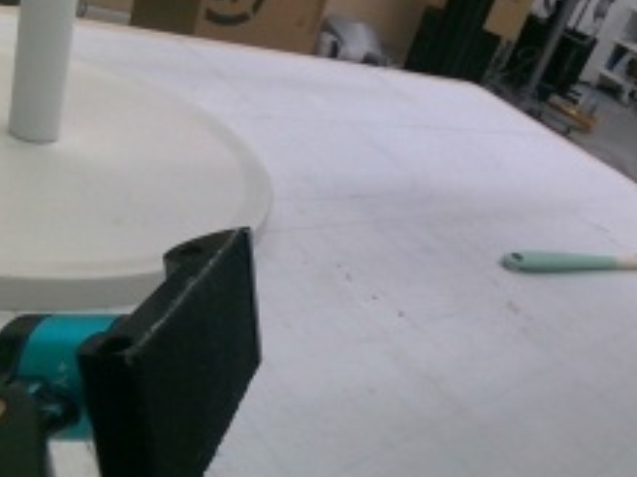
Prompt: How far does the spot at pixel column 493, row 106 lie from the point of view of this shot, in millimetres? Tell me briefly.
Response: 696 millimetres or so.

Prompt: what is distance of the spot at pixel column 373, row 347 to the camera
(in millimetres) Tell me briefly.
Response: 258 millimetres or so.

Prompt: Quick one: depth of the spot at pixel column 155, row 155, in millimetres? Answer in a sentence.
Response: I'd estimate 314 millimetres.

